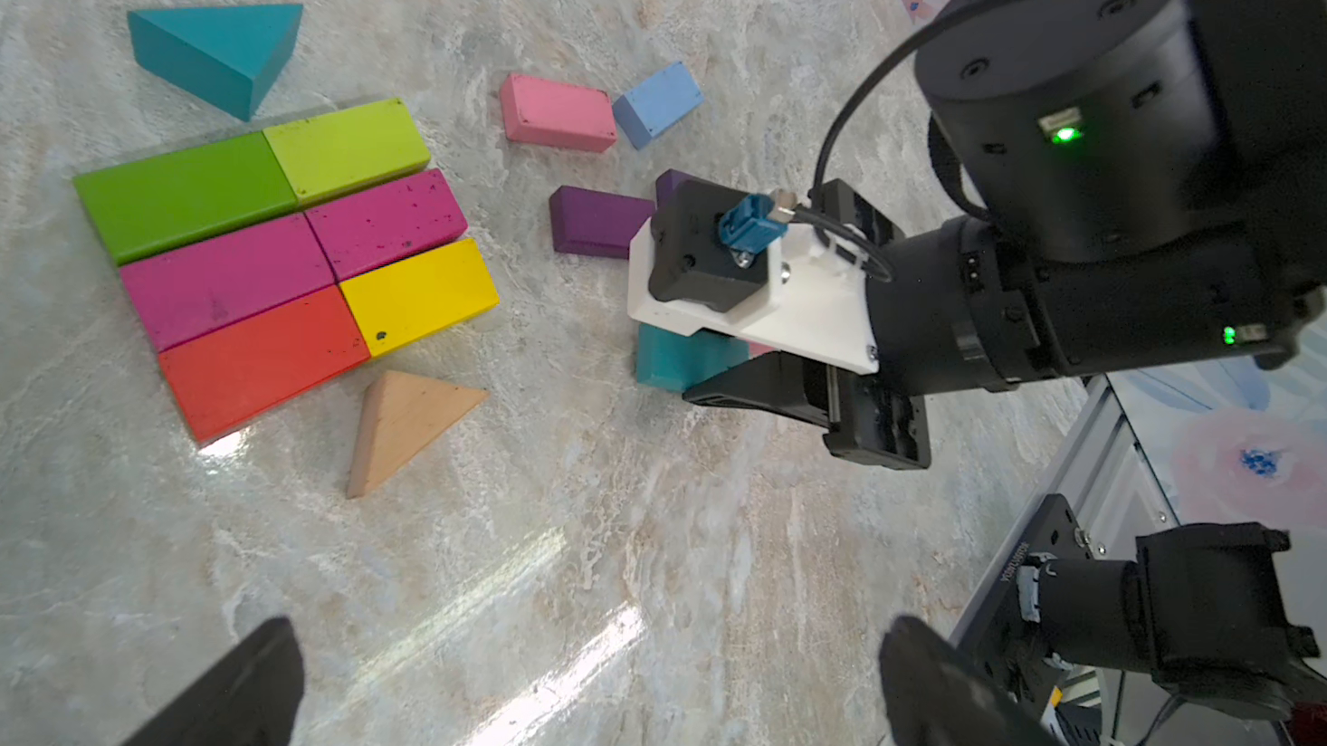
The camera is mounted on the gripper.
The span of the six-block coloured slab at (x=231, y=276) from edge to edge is 3 centimeters.
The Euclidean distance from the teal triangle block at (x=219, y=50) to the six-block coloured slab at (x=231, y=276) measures 8 centimeters.
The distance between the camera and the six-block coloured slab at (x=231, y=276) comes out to 21 centimeters.
